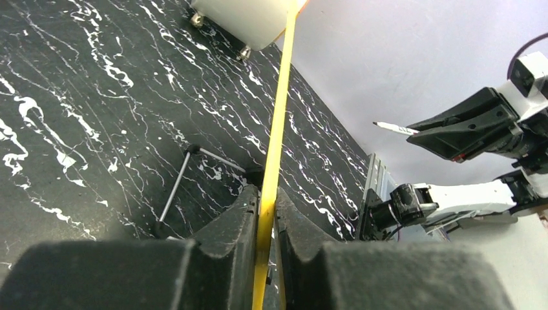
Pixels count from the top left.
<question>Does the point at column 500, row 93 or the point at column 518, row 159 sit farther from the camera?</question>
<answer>point at column 518, row 159</answer>
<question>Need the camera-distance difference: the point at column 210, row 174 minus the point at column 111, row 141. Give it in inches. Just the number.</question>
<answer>3.2</answer>
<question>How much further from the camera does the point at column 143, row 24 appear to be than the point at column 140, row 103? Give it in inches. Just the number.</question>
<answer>3.3</answer>
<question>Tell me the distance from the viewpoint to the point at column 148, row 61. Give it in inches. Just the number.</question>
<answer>18.1</answer>
